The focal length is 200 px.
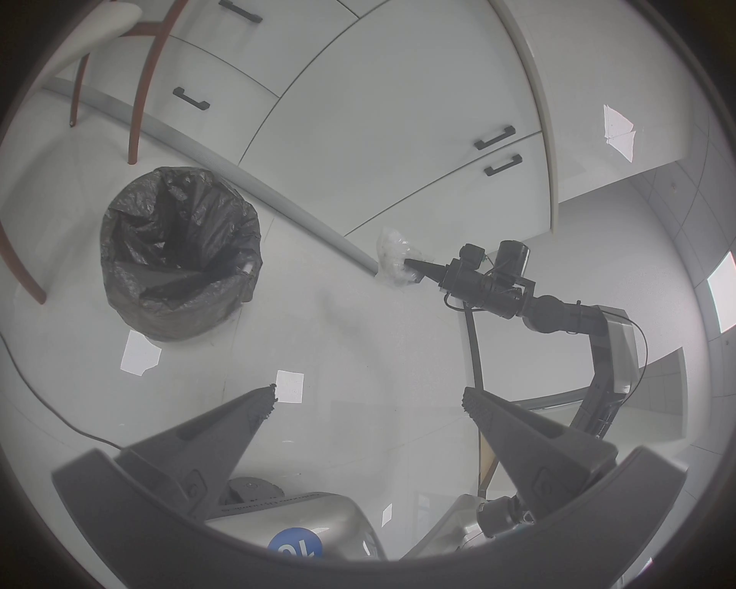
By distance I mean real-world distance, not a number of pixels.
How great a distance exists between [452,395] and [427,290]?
82.6 cm

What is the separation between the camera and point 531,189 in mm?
427

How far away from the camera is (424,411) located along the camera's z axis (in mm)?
974

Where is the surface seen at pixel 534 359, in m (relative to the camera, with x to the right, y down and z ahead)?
(1.720, 0.655, 1.614)

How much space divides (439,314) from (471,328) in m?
0.962

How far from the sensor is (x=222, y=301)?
0.736 feet

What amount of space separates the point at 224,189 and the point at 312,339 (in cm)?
46.3

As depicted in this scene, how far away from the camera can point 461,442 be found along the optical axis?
1275 millimetres

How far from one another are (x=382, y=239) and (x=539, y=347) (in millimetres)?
2249

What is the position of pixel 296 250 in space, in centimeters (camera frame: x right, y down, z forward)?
(-24.0, -15.4, 64.2)

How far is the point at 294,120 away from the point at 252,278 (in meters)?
0.356

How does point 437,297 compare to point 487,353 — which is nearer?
point 437,297

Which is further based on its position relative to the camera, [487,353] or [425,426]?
[487,353]

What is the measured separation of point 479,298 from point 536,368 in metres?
2.132

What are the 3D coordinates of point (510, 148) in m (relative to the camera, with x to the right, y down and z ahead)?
(0.343, -0.354, 0.341)

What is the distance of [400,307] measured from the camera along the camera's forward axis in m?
1.079

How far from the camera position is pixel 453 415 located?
126.6 cm

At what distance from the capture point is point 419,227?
0.618 m

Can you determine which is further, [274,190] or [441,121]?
[274,190]

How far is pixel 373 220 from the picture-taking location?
60.1 cm

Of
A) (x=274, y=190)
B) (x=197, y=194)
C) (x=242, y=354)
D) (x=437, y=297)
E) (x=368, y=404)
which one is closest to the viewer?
(x=197, y=194)

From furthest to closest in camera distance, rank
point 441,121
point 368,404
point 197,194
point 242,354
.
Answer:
1. point 368,404
2. point 242,354
3. point 441,121
4. point 197,194

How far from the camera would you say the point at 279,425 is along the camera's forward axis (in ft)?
1.398
